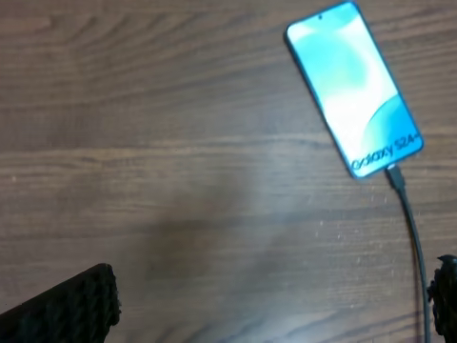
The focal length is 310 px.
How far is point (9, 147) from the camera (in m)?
0.270
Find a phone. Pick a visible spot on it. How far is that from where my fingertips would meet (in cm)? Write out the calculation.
Where the fingertips would meet: at (263, 281), depth ≈ 9.5 cm
Phone: at (357, 95), depth ≈ 28.6 cm
Ahead = object depth − fingertip depth = 28.6 − 9.5 = 19.1 cm
Right of the fingertips ≈ 8.5 cm
Down from the fingertips ≈ -10.5 cm
Straight-line distance = √(ahead² + right² + down²) = √(19.1² + 8.5² + (-10.5)²) = 23.4 cm
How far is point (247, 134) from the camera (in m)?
0.285
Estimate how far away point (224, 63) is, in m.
0.289
